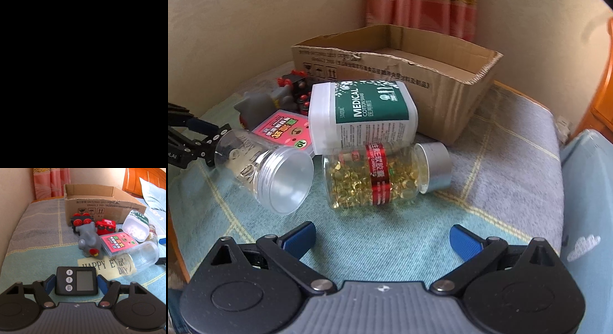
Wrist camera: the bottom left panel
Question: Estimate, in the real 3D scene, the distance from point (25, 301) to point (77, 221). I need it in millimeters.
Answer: about 180 mm

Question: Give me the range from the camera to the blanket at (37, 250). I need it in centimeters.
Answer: about 19.6 cm

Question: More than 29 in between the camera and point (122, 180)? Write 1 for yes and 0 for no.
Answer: 1

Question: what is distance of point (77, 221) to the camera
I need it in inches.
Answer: about 7.8 in

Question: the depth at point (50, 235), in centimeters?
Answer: about 22.5 cm

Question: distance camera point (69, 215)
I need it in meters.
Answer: about 0.225 m

